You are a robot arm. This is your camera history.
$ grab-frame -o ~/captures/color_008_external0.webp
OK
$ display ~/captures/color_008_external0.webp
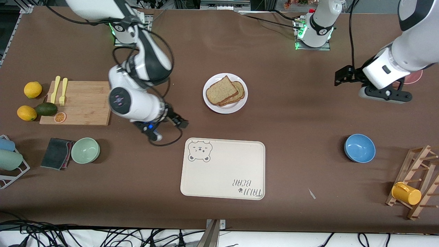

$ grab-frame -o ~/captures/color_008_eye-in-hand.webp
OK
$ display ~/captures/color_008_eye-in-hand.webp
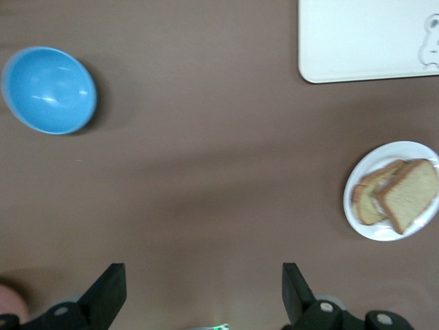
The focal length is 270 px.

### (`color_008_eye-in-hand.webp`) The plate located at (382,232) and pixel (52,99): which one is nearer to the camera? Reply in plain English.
Pixel (52,99) is closest.

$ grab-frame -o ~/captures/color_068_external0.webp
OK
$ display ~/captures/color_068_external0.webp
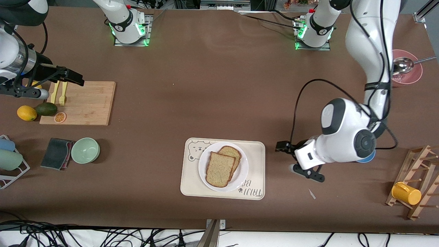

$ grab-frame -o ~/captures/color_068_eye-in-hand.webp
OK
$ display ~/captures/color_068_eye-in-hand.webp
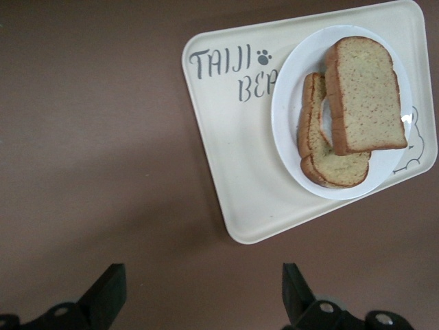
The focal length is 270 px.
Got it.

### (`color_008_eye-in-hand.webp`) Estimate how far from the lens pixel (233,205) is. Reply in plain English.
Looks like 55.9 centimeters.

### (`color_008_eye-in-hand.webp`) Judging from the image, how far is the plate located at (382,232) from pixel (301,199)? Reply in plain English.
19.6 centimeters or so.

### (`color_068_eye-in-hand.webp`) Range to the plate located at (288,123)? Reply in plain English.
It's about 35.3 centimeters away.

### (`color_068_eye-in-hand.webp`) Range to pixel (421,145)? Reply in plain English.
Roughly 43.5 centimeters from the viewpoint.

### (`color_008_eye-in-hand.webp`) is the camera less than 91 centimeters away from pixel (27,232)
Yes.

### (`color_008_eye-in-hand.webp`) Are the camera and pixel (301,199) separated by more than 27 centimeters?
Yes.

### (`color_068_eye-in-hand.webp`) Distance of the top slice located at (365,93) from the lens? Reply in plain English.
I'd estimate 31.9 centimeters.

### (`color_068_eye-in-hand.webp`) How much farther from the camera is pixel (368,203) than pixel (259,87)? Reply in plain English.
My estimate is 7.1 centimeters.

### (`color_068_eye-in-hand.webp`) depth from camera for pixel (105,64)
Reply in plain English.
Pixel (105,64) sits about 28.8 centimeters away.

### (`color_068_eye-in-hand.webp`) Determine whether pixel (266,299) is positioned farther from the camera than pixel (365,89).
Yes.

